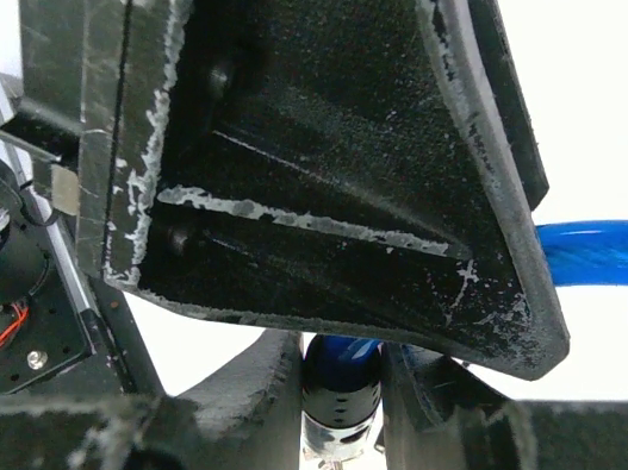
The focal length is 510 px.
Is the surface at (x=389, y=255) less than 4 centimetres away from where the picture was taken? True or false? false
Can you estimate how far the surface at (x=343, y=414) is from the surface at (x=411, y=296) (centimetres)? 5.2 centimetres
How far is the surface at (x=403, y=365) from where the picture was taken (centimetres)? 9.4 centimetres
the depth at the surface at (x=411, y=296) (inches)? 3.5 inches
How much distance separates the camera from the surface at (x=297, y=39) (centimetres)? 6.5 centimetres
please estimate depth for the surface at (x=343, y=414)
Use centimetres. 12.7 centimetres
